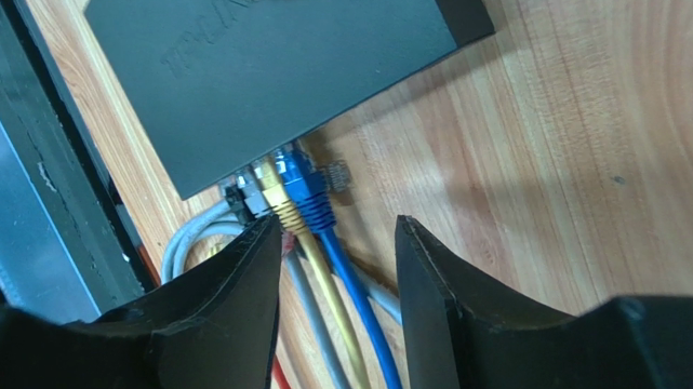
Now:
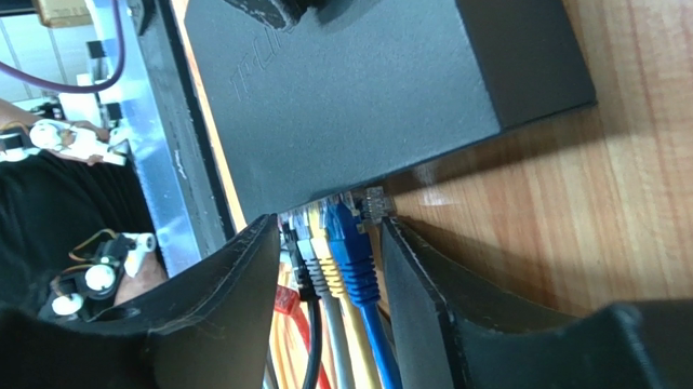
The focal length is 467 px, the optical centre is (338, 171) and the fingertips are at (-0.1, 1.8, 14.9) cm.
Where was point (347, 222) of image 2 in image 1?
[301, 164]
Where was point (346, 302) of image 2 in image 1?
[304, 233]
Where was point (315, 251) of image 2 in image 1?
[268, 201]
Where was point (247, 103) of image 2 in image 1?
[184, 79]
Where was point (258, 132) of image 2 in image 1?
[201, 104]
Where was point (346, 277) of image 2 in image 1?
[306, 211]
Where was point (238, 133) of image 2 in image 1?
[170, 112]
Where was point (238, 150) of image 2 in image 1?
[170, 129]
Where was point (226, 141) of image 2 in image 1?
[152, 123]
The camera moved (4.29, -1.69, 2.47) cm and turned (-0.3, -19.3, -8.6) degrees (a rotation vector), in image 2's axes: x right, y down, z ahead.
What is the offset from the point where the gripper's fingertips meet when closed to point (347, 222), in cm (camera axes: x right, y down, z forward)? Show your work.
Match in image 1: (301, 164)
Lens distortion: small
With the camera's turn undone = (301, 164) rotated by (0.3, 19.3, 8.6) degrees = (462, 168)
Shift in x = 462 − 347 = 115 px
Pixels from centre = 462 − 338 = 124 px
Depth = (focal length × move right − pixels from centre × move ahead) / shift = (467 × 4.29 − 124 × 2.47) / 115 = (2003.43 − 306.28) / 115 = 1697.15 / 115 = 14.8 cm
Right of the camera = (x − centre x) × depth / focal length = (347 − 338) × 14.8 / 467 = 0.3 cm
Down from the camera = (y − centre y) × depth / focal length = (222 − 171) × 14.8 / 467 = 1.6 cm
From the fingertips = (right, down, depth) − fingertips = (0.3, 1.6, 14.8) − (-0.1, 1.8, 14.9) = (0.4, -0.2, -0.1) cm
Would closing now pinch that exact spot? yes
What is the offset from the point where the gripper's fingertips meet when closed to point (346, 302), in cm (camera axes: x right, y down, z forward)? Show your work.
Match in image 1: (304, 233)
Lens distortion: small
With the camera's turn undone = (304, 233) rotated by (0.3, 19.3, 8.6) degrees = (454, 238)
Shift in x = 454 − 346 = 108 px
Pixels from centre = 454 − 338 = 116 px
Depth = (focal length × move right − pixels from centre × move ahead) / shift = (467 × 4.29 − 116 × 2.47) / 108 = (2003.43 − 286.52) / 108 = 1716.91 / 108 = 15.9 cm
Right of the camera = (x − centre x) × depth / focal length = (346 − 338) × 15.9 / 467 = 0.3 cm
Down from the camera = (y − centre y) × depth / focal length = (302 − 171) × 15.9 / 467 = 4.5 cm
From the fingertips = (right, down, depth) − fingertips = (0.3, 4.5, 15.9) − (-0.1, 1.8, 14.9) = (0.4, 2.7, 1.0) cm
Would closing now pinch that exact spot? no
